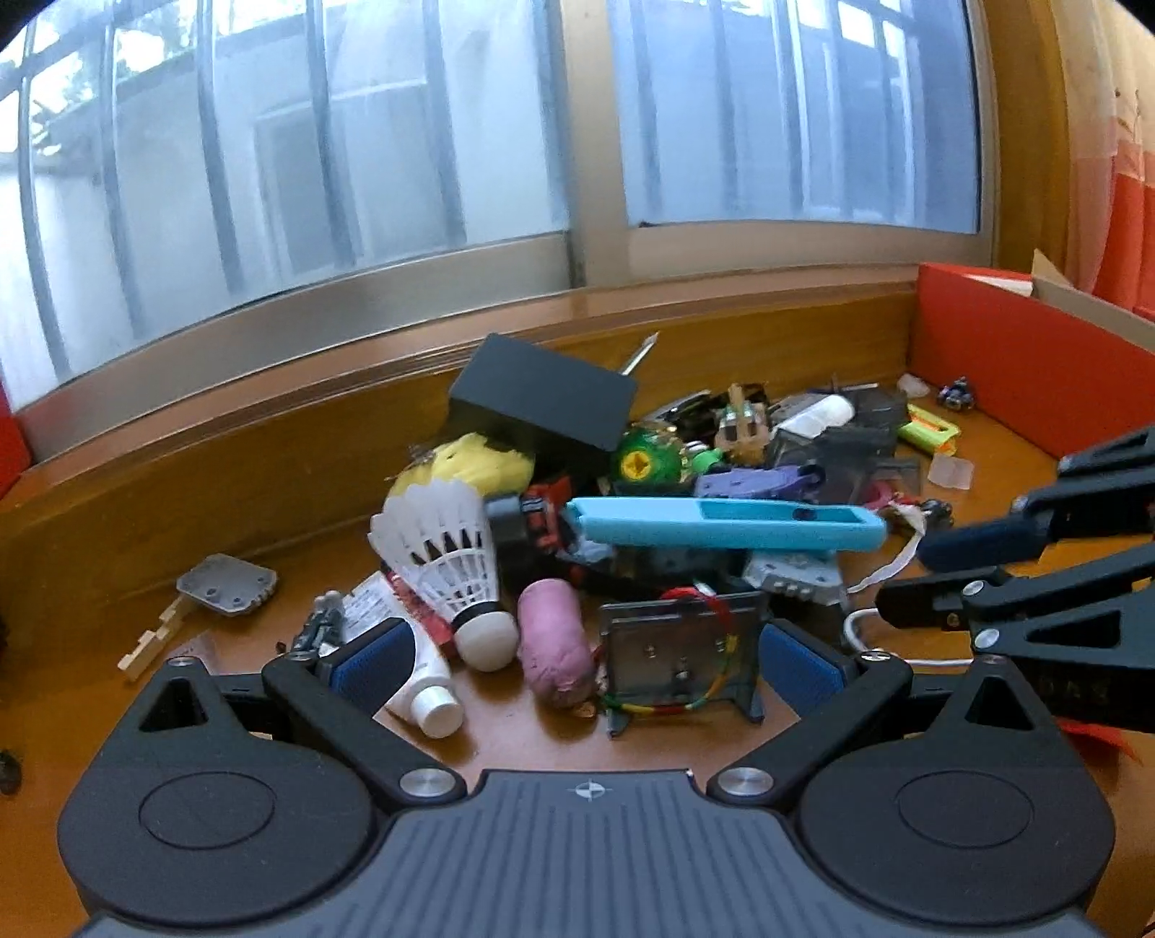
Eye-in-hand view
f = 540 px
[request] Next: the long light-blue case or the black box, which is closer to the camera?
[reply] the long light-blue case
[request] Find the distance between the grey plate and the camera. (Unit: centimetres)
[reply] about 27.4 cm
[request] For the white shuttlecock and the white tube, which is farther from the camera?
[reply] the white shuttlecock
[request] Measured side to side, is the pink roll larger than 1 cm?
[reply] yes
